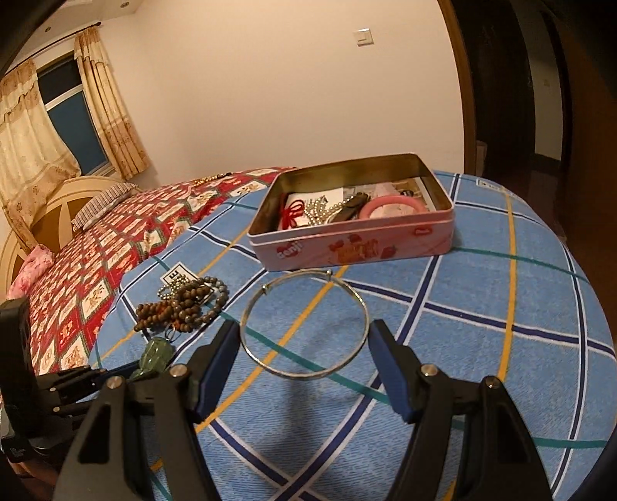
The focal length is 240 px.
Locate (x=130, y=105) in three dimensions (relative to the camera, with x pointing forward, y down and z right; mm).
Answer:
(1382, -1468, -1592)

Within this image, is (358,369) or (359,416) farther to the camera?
(358,369)

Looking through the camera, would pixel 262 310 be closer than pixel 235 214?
Yes

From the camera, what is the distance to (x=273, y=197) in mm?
296

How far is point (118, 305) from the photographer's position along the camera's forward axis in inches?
9.85

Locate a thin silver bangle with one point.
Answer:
(305, 323)

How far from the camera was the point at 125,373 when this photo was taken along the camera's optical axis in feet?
0.499

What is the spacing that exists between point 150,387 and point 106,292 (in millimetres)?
401

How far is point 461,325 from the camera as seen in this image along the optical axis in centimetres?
13.6

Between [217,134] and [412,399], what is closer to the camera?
[412,399]

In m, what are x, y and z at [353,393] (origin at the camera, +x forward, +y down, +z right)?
(0.129, 0.081, 0.033)

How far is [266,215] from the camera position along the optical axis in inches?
10.60

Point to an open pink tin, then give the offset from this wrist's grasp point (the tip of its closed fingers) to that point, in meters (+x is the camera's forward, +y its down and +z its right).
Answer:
[354, 238], offset (0.072, -0.058, 0.045)

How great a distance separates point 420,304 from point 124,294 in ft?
1.151

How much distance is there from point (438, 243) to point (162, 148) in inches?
97.17

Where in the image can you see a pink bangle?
(393, 205)

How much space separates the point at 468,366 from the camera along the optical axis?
4.46 inches

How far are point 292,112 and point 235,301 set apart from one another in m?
1.388

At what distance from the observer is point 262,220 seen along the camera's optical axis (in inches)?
10.15

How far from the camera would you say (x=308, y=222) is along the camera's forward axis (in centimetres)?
28.5
